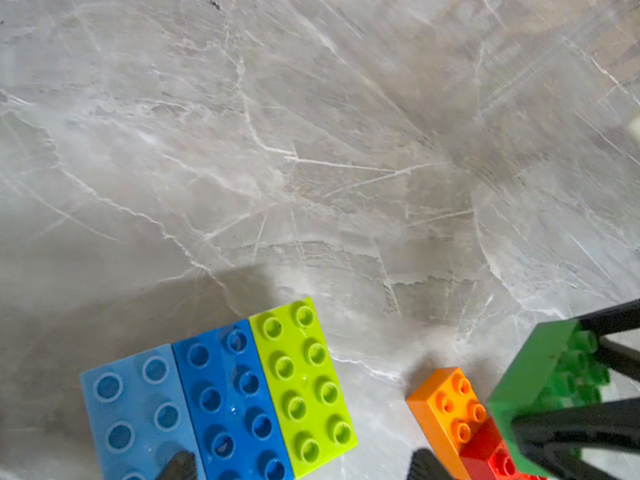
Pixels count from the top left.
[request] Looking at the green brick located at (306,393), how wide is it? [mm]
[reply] 31 millimetres
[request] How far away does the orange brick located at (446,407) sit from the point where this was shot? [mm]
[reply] 221 millimetres
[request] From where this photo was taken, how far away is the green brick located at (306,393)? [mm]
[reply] 167 millimetres
